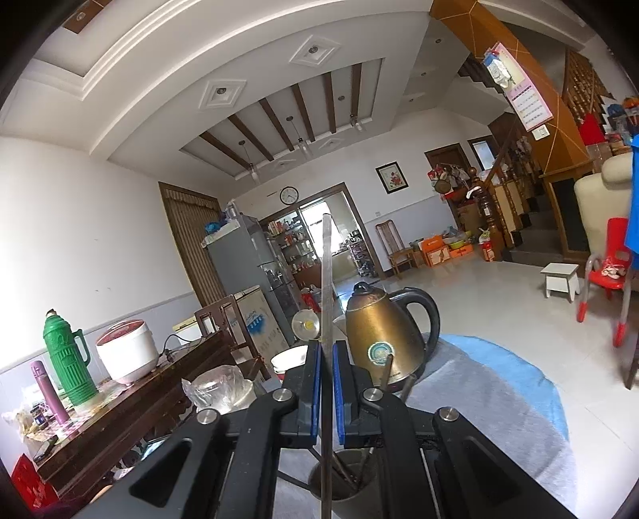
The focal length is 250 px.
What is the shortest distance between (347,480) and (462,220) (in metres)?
5.020

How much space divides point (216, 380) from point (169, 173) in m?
3.049

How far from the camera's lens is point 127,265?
159.1cm

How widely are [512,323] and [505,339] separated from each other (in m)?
0.193

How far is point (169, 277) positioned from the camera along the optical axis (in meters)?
2.112

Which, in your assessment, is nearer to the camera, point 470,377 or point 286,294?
point 470,377

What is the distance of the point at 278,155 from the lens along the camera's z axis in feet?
12.164

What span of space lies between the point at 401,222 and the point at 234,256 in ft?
10.229

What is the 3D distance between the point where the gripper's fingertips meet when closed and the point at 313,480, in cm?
20.2

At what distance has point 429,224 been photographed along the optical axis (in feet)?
14.422

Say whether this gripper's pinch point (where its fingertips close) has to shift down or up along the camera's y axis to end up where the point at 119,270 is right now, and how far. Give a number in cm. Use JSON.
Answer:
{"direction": "up", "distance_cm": 13.0}

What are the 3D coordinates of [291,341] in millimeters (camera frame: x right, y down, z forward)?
(-398, 746, 2981)

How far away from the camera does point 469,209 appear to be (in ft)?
12.754

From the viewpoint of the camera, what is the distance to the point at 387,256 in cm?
458.7

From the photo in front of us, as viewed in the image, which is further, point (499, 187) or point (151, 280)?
point (499, 187)

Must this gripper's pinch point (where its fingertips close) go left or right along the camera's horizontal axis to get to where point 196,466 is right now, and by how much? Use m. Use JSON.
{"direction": "left", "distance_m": 0.034}

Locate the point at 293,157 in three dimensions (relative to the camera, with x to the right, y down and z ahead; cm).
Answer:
(-52.9, -220.0, 391.2)

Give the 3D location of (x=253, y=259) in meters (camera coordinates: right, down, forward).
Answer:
(-0.858, -0.274, 2.941)

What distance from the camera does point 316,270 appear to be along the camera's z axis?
4.630m

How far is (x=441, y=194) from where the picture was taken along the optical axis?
4299 mm

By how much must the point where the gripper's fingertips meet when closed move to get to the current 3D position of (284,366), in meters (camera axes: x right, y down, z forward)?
(-0.100, 0.176, 0.459)

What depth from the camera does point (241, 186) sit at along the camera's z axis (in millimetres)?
4152

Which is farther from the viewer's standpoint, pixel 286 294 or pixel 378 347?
pixel 286 294

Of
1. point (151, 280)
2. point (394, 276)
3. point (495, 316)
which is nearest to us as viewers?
point (495, 316)

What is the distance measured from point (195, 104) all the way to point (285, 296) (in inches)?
105.00

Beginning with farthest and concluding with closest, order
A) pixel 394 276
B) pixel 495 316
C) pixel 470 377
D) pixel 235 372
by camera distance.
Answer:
1. pixel 394 276
2. pixel 495 316
3. pixel 235 372
4. pixel 470 377

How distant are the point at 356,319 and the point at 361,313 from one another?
1.5 centimetres
